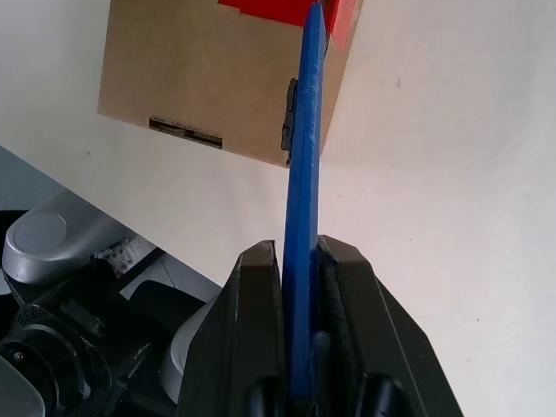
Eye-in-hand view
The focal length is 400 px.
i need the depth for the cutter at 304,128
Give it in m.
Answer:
0.090 meters
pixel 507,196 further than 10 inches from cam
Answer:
No
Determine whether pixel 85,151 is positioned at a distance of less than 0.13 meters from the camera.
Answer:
No
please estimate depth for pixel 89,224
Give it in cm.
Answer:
44.2 centimeters
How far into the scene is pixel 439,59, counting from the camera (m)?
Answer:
0.176 meters
